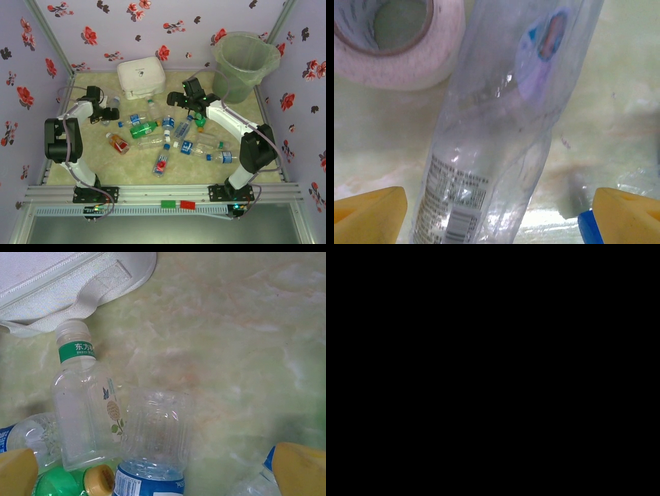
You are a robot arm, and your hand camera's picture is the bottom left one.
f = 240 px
Q: What is the distance that the fingertips are from the yellow cap at (100, 482)?
A. 0.346 m
B. 0.157 m
A: B.
Q: So if I just push forward from here, do I pass within 0.04 m of the blue-labelled bottle at (153, 462)?
A. Yes
B. No
A: B.
Q: Please say distance from gripper finger tip until the white-capped square bottle at (84, 413).
A. 0.149 m
B. 0.093 m
C. 0.376 m
D. 0.236 m
A: A.
Q: Project the fingertip-to-blue-labelled bottle at (153, 462) vector onto the approach axis: how long is it?
A. 0.149 m
B. 0.304 m
C. 0.073 m
A: C.
